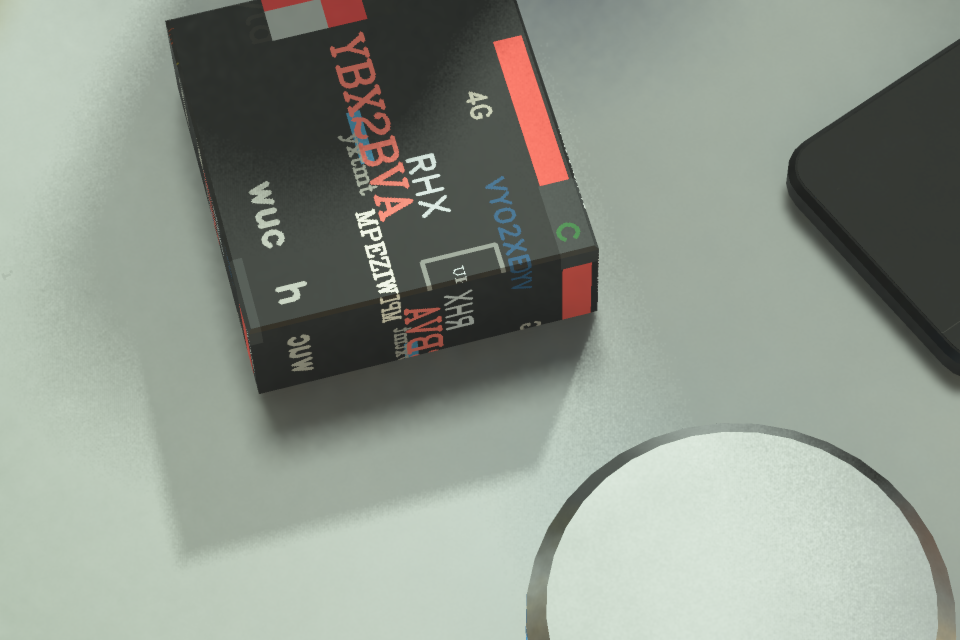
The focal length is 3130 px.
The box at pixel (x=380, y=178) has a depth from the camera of 67.2 centimeters.
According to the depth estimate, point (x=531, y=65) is 68.5 centimeters from the camera.
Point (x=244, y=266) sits 66.2 centimeters from the camera.
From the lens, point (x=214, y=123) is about 68.0 centimeters away.
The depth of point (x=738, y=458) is 63.1 centimeters.
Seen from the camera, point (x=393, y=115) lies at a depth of 68.0 centimeters.
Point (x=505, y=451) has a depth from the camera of 67.2 centimeters.
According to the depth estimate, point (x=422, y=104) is 68.1 centimeters from the camera.
